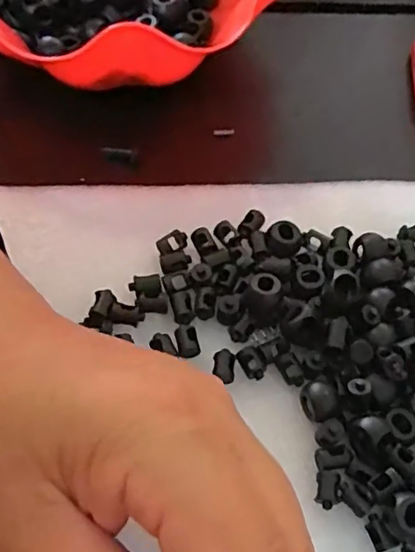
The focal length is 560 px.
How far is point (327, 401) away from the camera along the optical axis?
227 millimetres

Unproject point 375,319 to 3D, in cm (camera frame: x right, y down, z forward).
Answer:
(7.4, 2.1, 24.4)

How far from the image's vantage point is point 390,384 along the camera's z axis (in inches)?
9.17

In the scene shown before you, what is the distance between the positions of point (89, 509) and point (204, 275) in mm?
155

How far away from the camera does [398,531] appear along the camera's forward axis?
195mm

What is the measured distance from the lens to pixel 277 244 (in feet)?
0.909

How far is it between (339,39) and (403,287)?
21.2cm

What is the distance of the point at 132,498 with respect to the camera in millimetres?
109

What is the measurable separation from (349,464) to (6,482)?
0.146 m

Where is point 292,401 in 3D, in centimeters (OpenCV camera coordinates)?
(3.8, 5.7, 24.1)

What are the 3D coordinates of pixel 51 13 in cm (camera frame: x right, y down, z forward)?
(-8.8, -14.4, 35.6)

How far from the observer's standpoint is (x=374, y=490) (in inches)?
8.09

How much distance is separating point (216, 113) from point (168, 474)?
11.86 inches

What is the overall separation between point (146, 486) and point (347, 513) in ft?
0.451

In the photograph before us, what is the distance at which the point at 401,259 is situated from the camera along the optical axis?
273mm

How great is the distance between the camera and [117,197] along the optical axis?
0.985 feet

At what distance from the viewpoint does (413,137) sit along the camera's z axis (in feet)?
1.218
